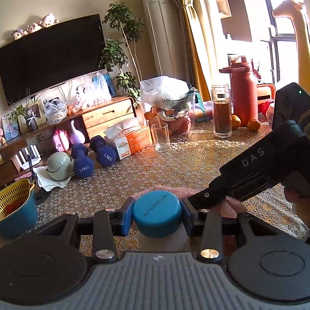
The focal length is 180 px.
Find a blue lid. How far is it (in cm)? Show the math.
Location: (156, 213)
Endpoints: (132, 216), (181, 212)
Span in pixels = sqrt((181 - 132)**2 + (216 - 212)**2) = 49 px
Physical span ~ 3.1 cm
Distance = focal length * physical span / span in pixels = 180 * 3.1 / 49 = 11.4 cm
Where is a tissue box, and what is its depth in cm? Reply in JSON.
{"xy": [131, 141], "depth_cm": 54.1}
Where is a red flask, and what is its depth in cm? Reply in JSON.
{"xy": [243, 90], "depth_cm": 54.3}
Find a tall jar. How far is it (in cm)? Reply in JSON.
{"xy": [222, 110], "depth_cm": 50.8}
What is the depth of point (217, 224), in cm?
7.9
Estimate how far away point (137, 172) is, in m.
0.469
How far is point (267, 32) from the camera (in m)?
1.786
